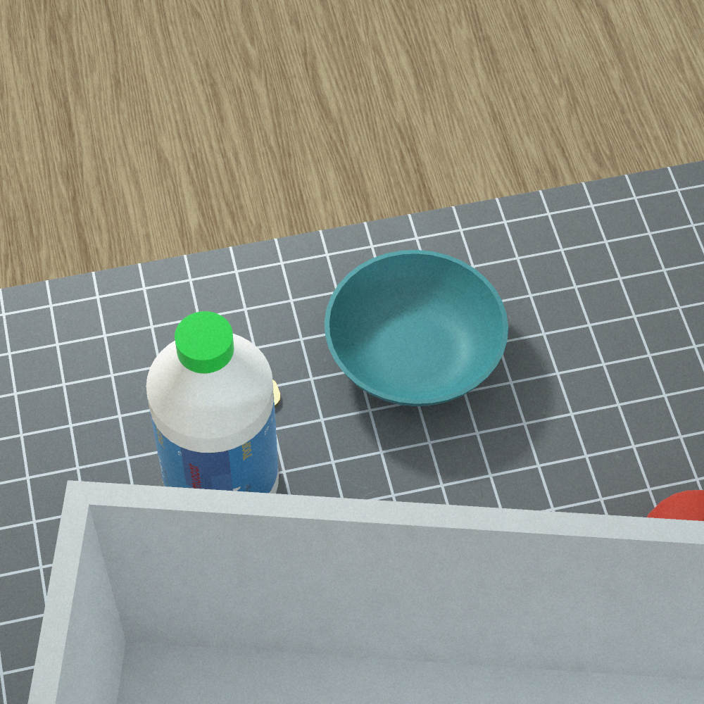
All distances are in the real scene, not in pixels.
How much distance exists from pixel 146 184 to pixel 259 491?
1.274 m

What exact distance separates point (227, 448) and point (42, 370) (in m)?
0.189

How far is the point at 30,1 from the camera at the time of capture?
236.1 cm

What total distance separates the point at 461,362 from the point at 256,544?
25.8 centimetres

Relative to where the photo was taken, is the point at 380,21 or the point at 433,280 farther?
the point at 380,21

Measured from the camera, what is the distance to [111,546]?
2.778 ft

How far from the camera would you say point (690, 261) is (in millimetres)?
1095

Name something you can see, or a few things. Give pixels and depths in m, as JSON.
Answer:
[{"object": "bowl", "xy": [416, 327], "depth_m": 1.062}]

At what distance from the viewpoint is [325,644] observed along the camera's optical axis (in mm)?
934

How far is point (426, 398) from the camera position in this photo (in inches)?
40.39

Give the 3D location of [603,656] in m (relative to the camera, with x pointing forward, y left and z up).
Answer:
(0.922, -0.136, -0.165)

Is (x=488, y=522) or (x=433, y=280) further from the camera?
(x=433, y=280)

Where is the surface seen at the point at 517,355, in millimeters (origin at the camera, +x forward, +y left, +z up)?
(1056, -103, -2)

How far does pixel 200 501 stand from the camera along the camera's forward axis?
31.90 inches

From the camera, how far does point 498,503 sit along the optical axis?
3.285 ft

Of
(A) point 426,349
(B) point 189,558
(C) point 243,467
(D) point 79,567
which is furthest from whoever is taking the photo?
(A) point 426,349

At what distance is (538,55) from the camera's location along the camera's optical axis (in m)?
2.315

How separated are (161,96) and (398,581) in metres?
1.510
